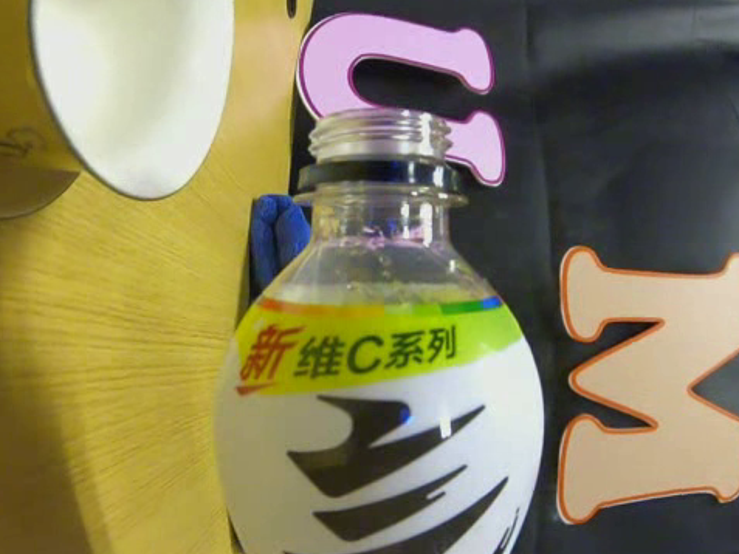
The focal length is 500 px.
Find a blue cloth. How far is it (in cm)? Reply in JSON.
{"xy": [278, 231], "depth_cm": 44.0}
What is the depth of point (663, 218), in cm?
65.9
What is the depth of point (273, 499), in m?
0.078
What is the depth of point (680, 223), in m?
0.658
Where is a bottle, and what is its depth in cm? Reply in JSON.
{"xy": [380, 389], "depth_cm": 7.3}
